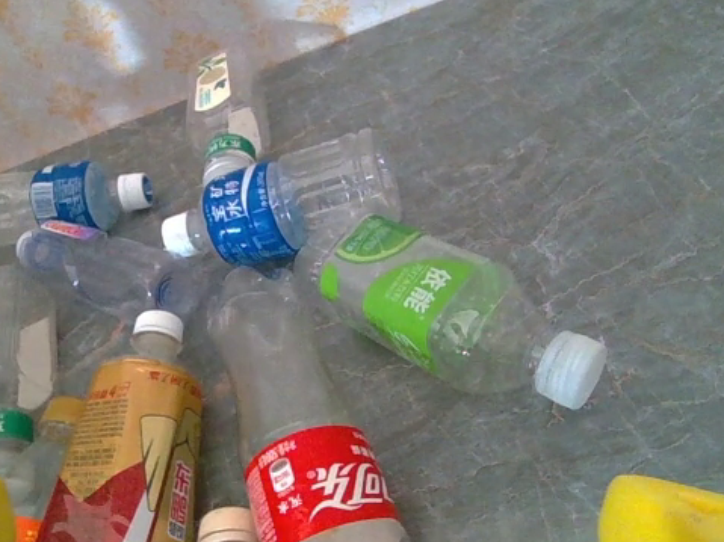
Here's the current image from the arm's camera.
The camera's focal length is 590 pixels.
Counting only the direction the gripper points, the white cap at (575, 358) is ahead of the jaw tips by 14.2 cm.
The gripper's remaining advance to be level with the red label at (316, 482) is 11.6 cm.
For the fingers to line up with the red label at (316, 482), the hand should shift 0.5 cm to the right.
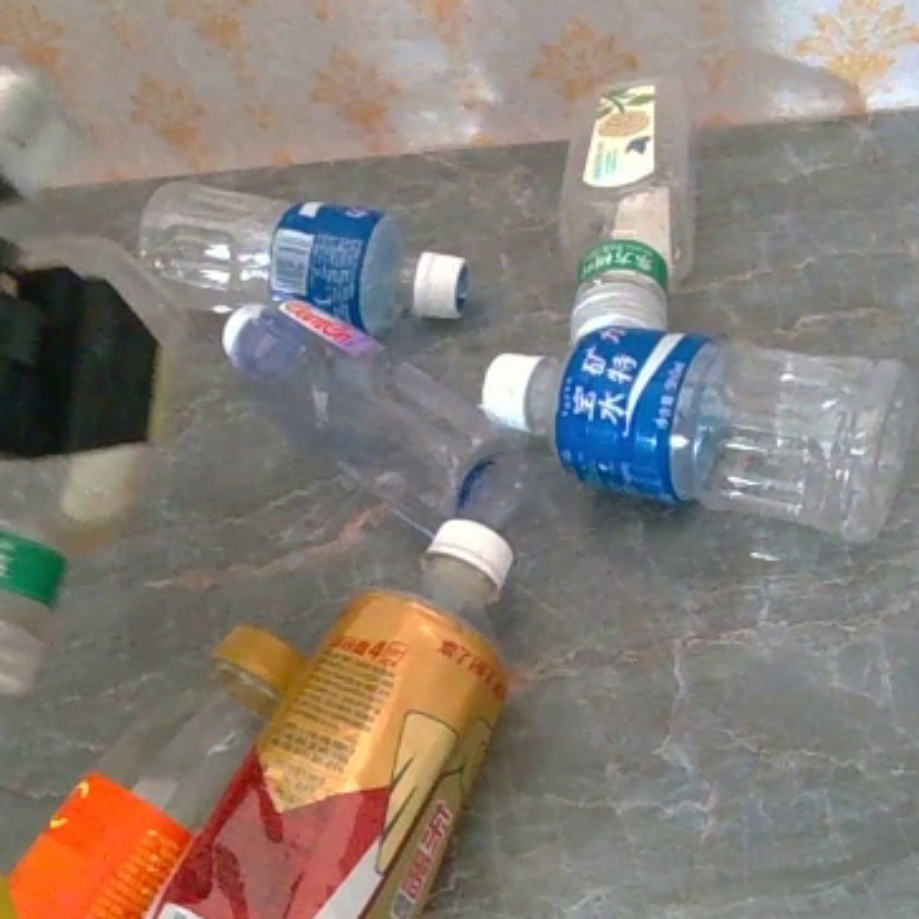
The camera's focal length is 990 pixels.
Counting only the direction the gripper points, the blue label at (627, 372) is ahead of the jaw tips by 27.8 cm.
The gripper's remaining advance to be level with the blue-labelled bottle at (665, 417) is 26.4 cm.
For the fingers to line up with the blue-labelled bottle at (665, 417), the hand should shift 5.6 cm to the right.
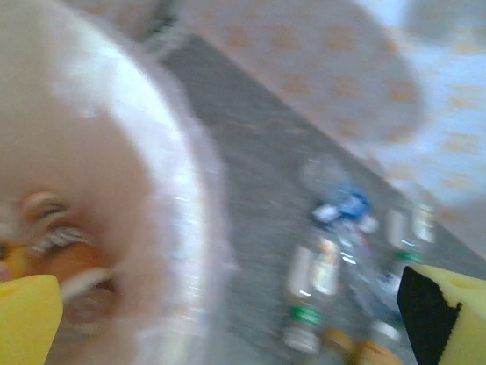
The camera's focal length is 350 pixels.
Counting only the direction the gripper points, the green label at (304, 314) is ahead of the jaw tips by 25.1 cm.
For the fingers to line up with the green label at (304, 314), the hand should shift 10.3 cm to the right.
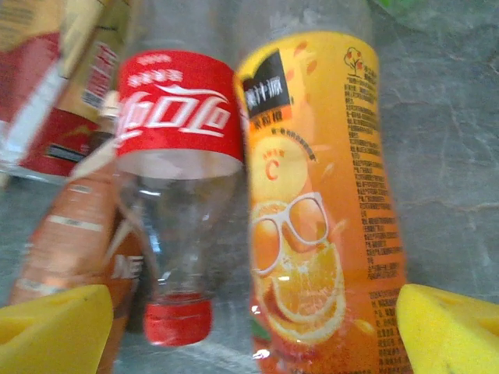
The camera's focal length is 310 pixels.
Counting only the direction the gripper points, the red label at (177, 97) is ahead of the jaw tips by 6.2 cm.
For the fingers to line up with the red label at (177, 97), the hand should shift 3.2 cm to the left.
